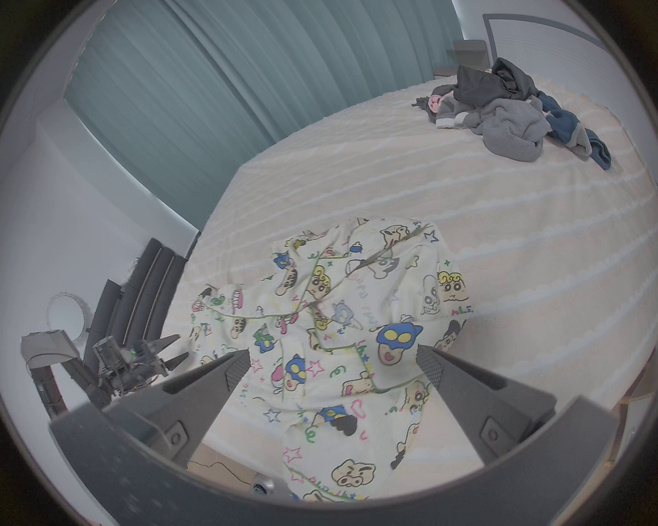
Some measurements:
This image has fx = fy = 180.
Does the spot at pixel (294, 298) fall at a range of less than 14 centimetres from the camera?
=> nope
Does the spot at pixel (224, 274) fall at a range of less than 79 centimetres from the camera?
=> yep
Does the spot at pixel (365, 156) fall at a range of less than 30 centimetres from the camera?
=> nope
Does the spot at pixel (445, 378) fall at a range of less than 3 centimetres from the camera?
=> nope
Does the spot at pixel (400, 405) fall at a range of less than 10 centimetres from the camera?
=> nope
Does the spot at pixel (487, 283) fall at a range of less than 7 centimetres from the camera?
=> nope
